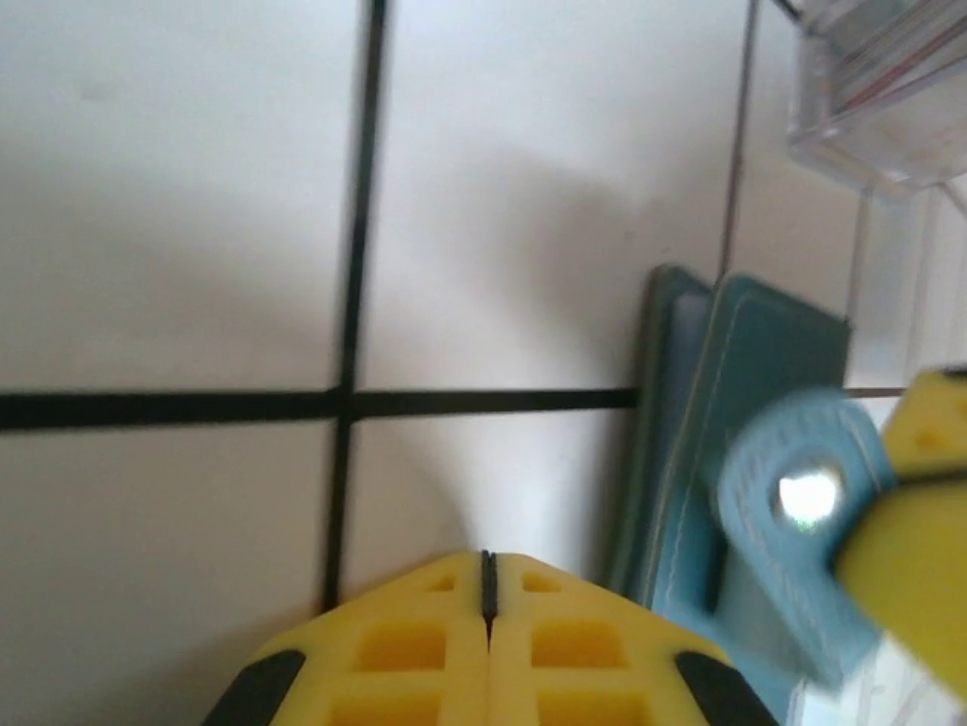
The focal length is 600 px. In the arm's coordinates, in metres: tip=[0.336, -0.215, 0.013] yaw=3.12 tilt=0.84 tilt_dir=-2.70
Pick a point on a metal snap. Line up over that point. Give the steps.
Metal snap: at (801, 499)
Going straight down, the gripper lands at: (471, 575)
Error right in the image ≈ 0.017 m
Error up in the image ≈ 0.019 m
Image right, in the arm's axes = (cos(yaw), sin(yaw)) = (cos(3.12), sin(3.12)) = (-1.000, 0.022)
Image up, in the arm's axes = (-sin(yaw), cos(yaw)) = (-0.022, -1.000)
Move = error right × image right + error up × image up = 0.017 × (-1.000, 0.022) + 0.019 × (-0.022, -1.000) = (-0.017, -0.019) m
Target = tip + move = (0.336, -0.215) + (-0.017, -0.019) = (0.319, -0.234) m
Length of the move = √((-0.017)² + (-0.019)²) = 0.025 m
Lined up before moving (within 0.02 m)? 0.025 ≥ 0.02, so no
